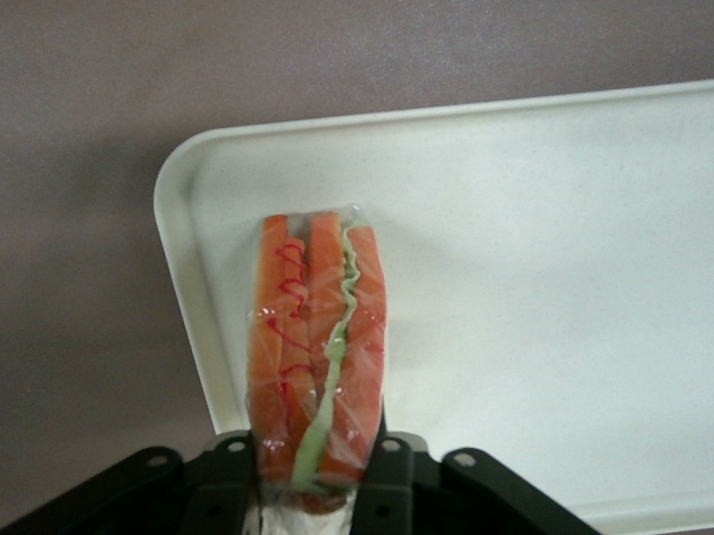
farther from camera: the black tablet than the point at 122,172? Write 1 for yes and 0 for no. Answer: This image doesn't seem to have a black tablet in it.
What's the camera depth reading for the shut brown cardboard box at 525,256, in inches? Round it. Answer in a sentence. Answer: I can't see the shut brown cardboard box here.
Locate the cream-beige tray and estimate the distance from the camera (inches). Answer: 536,280, 9 inches
